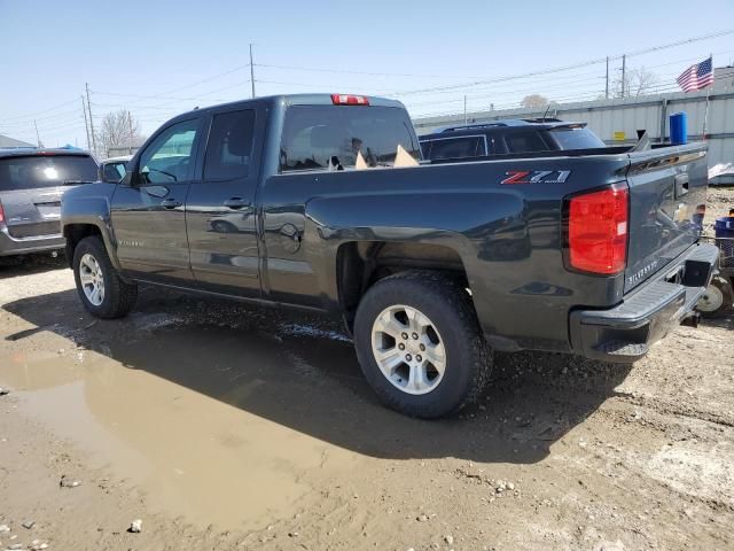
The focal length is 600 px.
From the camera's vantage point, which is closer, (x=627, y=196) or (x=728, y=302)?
(x=627, y=196)

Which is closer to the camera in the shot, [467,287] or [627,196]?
[627,196]

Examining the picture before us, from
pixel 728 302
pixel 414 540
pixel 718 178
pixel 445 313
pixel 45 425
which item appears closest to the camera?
pixel 414 540

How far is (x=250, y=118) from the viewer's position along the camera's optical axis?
176 inches

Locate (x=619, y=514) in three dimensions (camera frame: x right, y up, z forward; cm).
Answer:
(112, -106, 265)

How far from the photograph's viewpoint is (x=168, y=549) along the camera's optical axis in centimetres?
263

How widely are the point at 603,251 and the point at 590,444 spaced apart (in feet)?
3.67

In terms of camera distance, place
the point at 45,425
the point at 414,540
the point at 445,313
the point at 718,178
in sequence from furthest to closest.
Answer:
the point at 718,178, the point at 45,425, the point at 445,313, the point at 414,540

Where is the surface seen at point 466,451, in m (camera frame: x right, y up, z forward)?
(0.54, -0.96, 3.27)

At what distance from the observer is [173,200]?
197 inches

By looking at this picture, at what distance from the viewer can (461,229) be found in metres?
3.20

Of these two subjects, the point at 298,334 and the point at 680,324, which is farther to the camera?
the point at 298,334

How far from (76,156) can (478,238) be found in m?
8.66

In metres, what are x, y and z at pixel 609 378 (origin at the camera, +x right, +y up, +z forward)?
(1.65, -0.70, 4.06)

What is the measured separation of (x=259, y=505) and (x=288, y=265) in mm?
1737

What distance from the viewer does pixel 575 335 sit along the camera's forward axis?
3008 millimetres

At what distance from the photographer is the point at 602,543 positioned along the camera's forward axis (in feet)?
8.09

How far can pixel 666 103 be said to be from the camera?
1861cm

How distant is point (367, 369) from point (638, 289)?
1.65 m

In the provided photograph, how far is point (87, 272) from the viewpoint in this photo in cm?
650

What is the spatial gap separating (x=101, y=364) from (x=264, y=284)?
1793 mm

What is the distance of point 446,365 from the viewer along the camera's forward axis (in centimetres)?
343

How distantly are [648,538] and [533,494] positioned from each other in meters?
0.53
